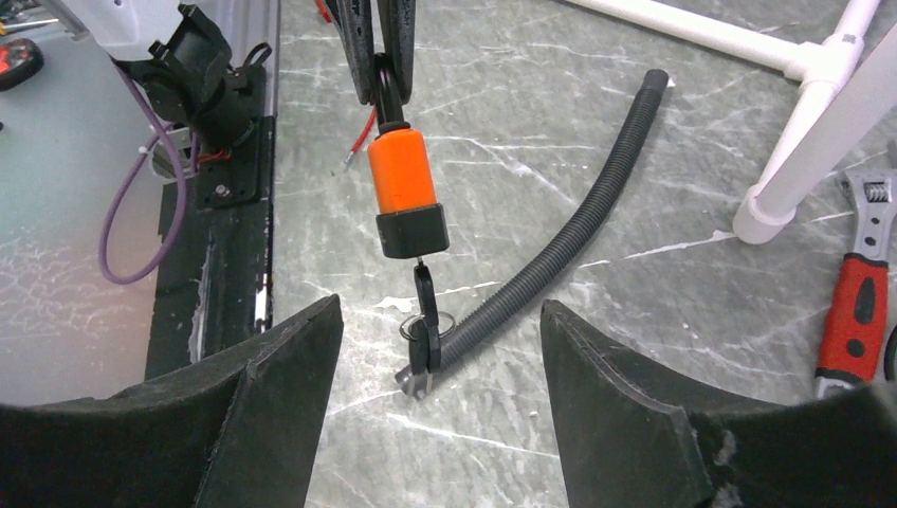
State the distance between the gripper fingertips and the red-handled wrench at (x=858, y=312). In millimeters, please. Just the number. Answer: 373
